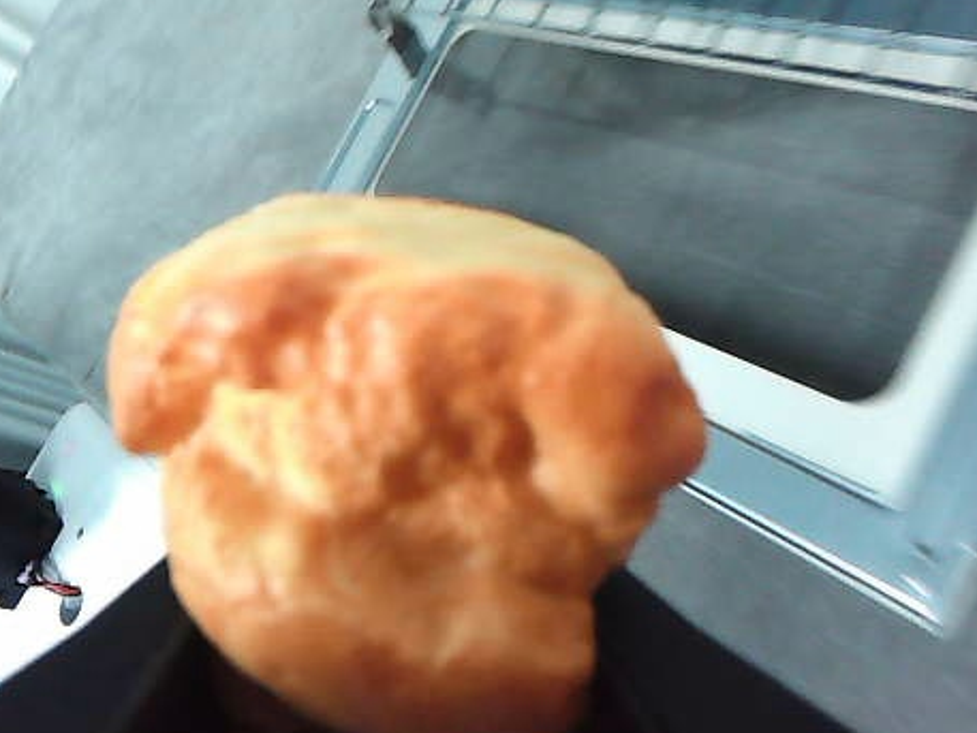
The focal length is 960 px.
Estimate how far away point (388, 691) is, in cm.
7.0
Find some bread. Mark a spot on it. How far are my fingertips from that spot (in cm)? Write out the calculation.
Where the fingertips would meet: at (386, 514), depth ≈ 12.3 cm
Bread: at (420, 415), depth ≈ 7.2 cm
Forward = object depth - fingertip depth = 7.2 - 12.3 = -5.1 cm
Right of the fingertips ≈ 0.2 cm
Down from the fingertips ≈ -2.0 cm
Total distance = √(forward² + right² + down²) = √((-5.1)² + 0.2² + (-2.0)²) = 5.5 cm
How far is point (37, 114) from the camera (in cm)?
77.7
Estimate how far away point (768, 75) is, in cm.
35.5
